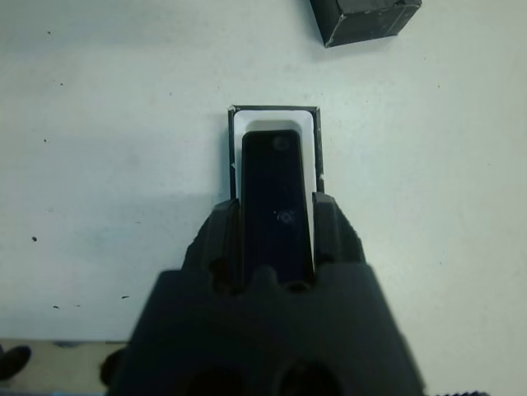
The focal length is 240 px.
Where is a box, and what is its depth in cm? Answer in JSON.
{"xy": [347, 21], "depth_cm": 14.3}
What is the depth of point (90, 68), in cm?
14.3
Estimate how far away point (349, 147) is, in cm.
16.1
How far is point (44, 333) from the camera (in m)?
0.133
